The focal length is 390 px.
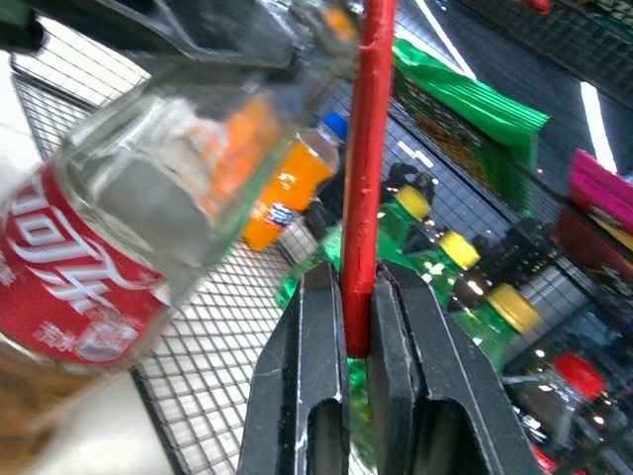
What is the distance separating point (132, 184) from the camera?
8.9cm

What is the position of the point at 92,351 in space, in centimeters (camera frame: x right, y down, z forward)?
(-5.7, 3.1, 10.1)

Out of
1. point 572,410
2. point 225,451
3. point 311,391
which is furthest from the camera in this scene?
point 572,410

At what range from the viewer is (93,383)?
4.38 inches

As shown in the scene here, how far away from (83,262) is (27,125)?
0.824ft

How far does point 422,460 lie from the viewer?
0.203 ft

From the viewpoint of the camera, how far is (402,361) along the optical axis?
0.065 metres

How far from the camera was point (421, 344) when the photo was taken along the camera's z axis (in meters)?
0.066

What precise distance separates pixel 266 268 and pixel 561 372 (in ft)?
0.848

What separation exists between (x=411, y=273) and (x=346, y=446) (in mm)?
39

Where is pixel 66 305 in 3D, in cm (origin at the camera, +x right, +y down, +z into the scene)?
(-6.0, 1.7, 9.5)

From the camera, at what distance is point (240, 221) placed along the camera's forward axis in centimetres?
10.4

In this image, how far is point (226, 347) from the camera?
25.5 cm

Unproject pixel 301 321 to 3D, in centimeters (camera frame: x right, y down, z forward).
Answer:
(-0.2, 1.6, 7.2)

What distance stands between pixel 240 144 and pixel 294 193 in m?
0.283

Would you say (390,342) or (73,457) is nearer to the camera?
(390,342)

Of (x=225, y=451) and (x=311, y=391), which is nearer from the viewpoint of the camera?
(x=311, y=391)

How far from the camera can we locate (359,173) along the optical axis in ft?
0.261

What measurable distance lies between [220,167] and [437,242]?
236mm

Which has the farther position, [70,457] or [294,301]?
[70,457]

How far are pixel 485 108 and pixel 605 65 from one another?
0.808ft

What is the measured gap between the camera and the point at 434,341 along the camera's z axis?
0.067 meters

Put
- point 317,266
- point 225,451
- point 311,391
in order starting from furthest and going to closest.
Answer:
point 225,451 → point 317,266 → point 311,391
